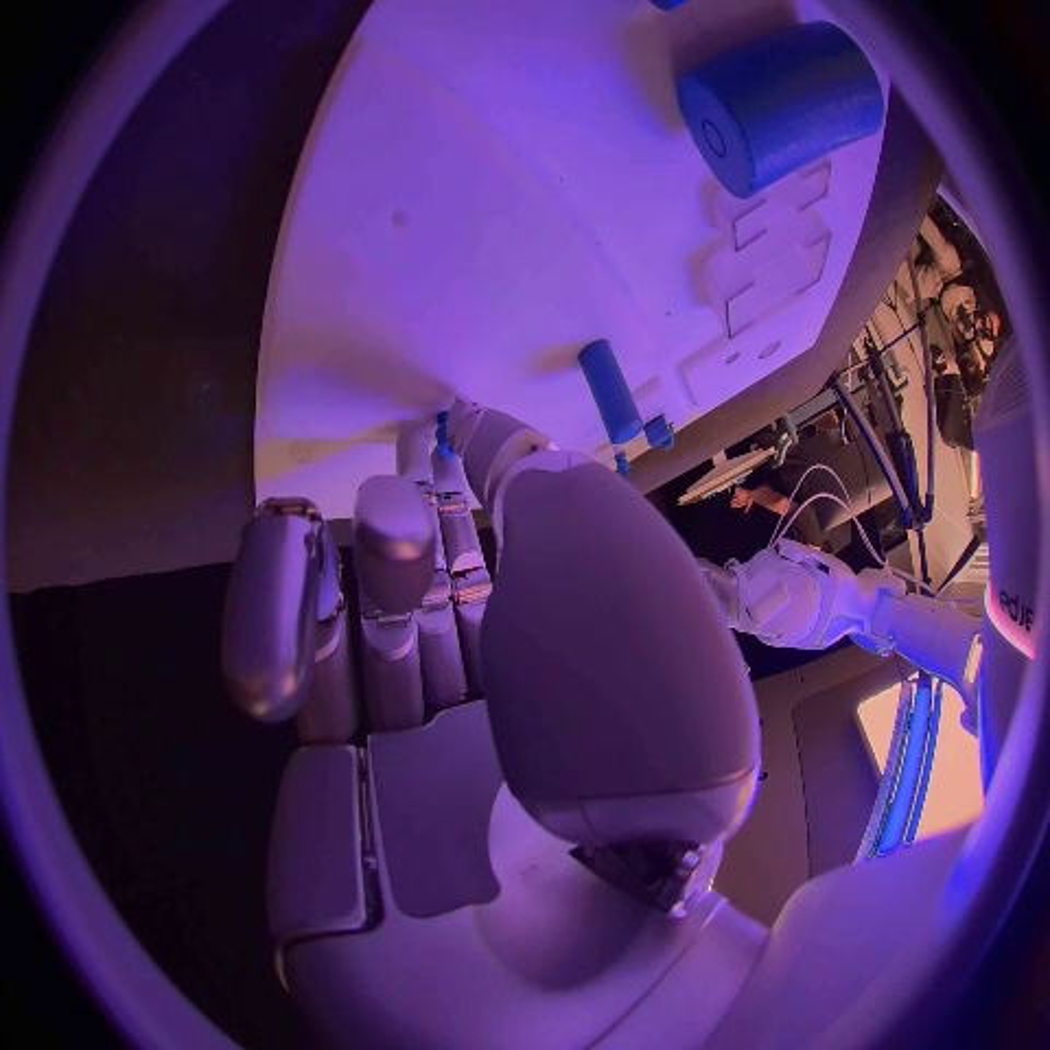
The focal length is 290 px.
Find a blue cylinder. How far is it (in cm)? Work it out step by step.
Pixel: (602, 372)
Edges: (592, 345), (629, 438)
Size in the image = √((629 − 592)² + (438 − 345)²) = 100 px
True size ≈ 3.8 cm
Distance from the camera = focal length × true size / size in the image = 290 × 3.8 / 100 = 11.0 cm
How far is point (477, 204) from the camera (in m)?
0.06
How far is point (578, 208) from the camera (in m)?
0.07
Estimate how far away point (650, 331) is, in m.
0.14
